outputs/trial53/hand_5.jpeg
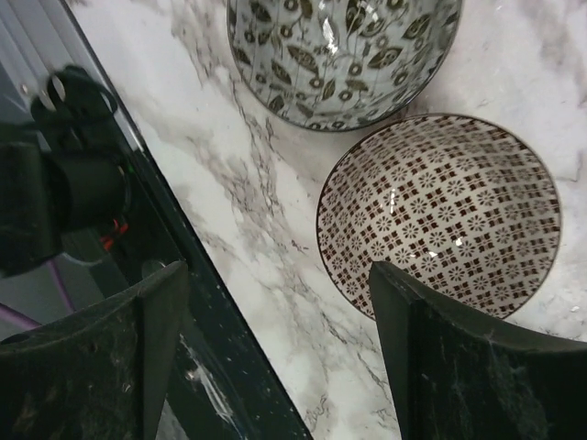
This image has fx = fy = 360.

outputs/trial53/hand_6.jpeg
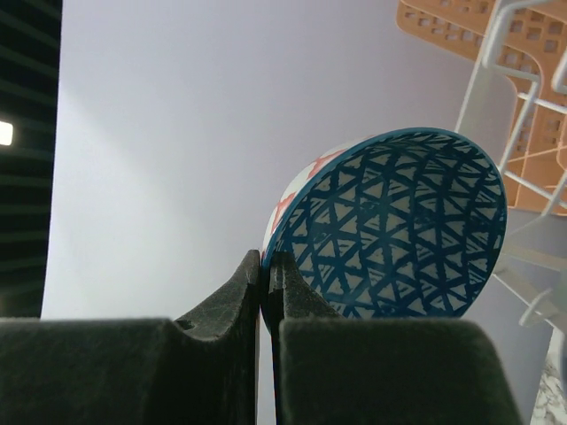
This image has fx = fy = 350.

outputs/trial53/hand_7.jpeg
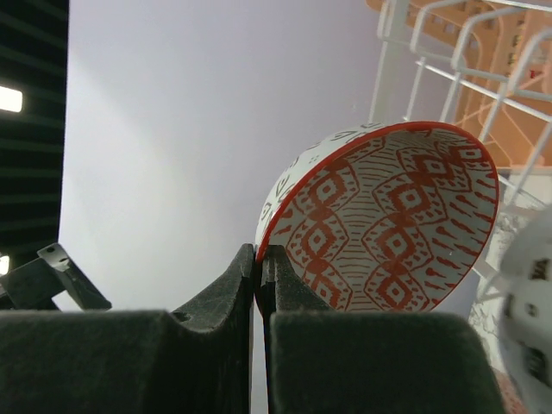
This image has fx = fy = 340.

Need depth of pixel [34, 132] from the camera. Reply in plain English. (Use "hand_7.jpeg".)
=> The distance from the camera to pixel [34, 132] comes out to 206.8 cm.
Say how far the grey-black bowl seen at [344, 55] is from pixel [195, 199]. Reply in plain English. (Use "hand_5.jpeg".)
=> Between the grey-black bowl seen at [344, 55] and pixel [195, 199], the distance is 15.7 cm.
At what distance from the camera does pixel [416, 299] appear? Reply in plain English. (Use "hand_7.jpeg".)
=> Measured from the camera, pixel [416, 299] is 18.5 cm away.
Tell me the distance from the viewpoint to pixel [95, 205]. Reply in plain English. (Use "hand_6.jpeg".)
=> Pixel [95, 205] lies at roughly 70.8 cm from the camera.
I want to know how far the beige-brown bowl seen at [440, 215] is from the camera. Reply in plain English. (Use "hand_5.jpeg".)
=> The distance from the camera to the beige-brown bowl seen at [440, 215] is 22.3 cm.
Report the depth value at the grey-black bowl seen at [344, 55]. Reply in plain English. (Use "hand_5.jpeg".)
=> The grey-black bowl seen at [344, 55] sits 22.1 cm from the camera.
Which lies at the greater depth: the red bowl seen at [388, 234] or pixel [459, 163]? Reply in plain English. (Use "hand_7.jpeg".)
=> In terms of distance to the camera, between the red bowl seen at [388, 234] and pixel [459, 163] the larger belongs to the red bowl seen at [388, 234].
